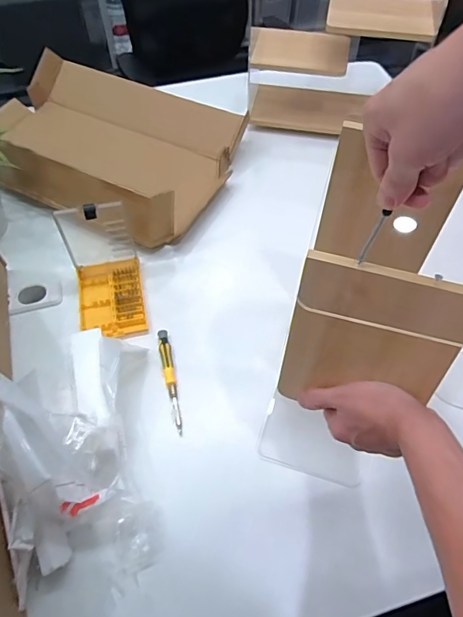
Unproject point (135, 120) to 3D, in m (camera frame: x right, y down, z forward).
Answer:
(-0.227, -0.443, 1.068)

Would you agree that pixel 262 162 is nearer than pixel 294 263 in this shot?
No

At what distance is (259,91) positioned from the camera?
1.10 metres

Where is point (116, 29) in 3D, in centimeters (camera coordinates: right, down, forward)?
(-59.9, -144.7, 235.6)

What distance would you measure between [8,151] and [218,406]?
60.5 centimetres

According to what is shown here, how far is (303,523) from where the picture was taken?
0.62m

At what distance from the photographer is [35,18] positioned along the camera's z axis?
7.349 feet

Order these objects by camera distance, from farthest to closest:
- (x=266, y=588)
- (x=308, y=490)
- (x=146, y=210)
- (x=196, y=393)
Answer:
(x=146, y=210) → (x=196, y=393) → (x=308, y=490) → (x=266, y=588)

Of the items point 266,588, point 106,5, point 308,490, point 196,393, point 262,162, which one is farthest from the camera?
point 106,5

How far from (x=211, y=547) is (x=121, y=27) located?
2538 mm

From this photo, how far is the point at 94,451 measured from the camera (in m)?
0.59

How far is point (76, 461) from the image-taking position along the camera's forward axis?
565mm

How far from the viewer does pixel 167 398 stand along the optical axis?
71.7 centimetres

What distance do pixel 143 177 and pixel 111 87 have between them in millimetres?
225

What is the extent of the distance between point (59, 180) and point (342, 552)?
763mm

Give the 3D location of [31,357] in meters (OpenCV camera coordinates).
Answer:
(-0.328, 0.080, 0.744)

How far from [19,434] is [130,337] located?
0.27 m

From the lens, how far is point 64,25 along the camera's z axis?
2.39 m

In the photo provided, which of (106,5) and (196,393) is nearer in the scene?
(196,393)

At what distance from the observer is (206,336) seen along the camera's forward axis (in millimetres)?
760

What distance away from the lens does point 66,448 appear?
562 mm

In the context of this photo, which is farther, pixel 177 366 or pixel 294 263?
pixel 294 263

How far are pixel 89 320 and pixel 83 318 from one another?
1.1cm
